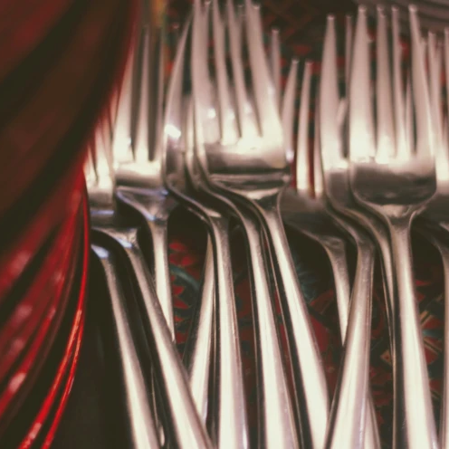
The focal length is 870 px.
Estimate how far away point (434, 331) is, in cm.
24.8
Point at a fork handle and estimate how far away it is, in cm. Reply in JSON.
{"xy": [298, 335], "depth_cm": 22.3}
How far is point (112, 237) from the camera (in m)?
0.239
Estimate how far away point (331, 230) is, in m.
0.256
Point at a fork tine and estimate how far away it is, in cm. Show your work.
Position in the image: (361, 93)
Opposite edges: (361, 6), (361, 158)
Span in pixels = 158 - 6 = 152 px
Real span: about 4.7 cm
Depth = focal length * real span / span in pixels = 870 * 4.7 / 152 = 26.9 cm
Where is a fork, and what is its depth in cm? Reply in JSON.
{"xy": [396, 205], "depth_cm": 25.0}
